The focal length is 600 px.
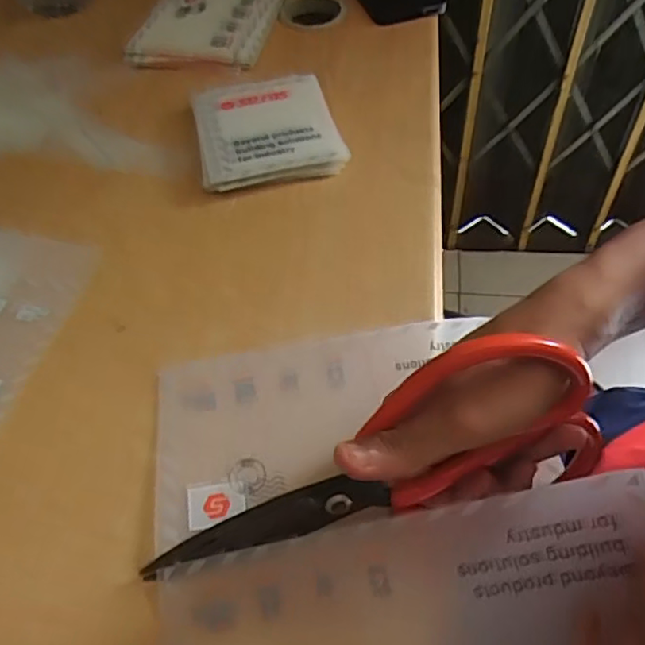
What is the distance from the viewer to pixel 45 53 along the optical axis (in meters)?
0.543

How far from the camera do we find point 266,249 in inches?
16.13

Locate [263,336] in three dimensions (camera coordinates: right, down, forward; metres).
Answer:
(-0.035, 0.008, 0.365)

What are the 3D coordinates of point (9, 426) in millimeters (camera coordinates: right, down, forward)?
(-168, 56, 335)

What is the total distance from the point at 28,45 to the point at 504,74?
31.01 inches

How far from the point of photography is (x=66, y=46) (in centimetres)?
54.6

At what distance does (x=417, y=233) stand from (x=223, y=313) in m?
0.140

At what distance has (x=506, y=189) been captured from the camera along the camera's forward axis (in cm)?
131.3

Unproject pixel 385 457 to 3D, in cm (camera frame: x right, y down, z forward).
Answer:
(2.5, 5.4, 24.4)

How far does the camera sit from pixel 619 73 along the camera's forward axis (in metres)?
1.015

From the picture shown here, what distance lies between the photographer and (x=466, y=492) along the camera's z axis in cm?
27.5

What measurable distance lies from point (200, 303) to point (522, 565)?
23.9 cm

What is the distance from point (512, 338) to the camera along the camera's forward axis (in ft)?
0.787

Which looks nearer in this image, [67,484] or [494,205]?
[67,484]

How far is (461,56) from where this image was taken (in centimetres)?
100.0

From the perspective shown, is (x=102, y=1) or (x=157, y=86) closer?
(x=157, y=86)

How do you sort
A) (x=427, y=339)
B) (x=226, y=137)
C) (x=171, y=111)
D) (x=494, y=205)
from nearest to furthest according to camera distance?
(x=427, y=339), (x=226, y=137), (x=171, y=111), (x=494, y=205)

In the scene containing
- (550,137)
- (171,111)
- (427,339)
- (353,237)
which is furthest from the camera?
(550,137)

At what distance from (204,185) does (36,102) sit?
7.59 inches

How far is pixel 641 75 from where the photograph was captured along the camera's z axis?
3.304 ft

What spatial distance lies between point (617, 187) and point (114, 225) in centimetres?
112.1

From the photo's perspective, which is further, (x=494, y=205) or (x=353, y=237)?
(x=494, y=205)

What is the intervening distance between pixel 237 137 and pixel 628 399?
1.214ft
